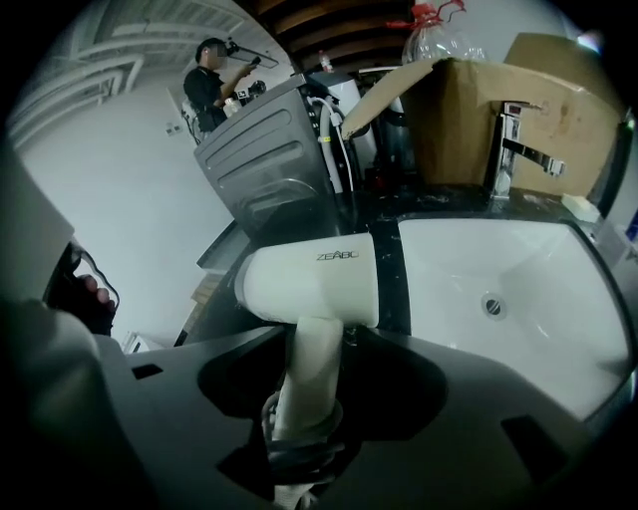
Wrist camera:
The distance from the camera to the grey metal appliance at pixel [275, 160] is 431 mm.
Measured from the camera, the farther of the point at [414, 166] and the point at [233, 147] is the point at [414, 166].
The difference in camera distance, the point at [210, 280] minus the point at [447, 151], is 1191 mm.
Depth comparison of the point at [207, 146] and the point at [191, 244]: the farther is the point at [191, 244].
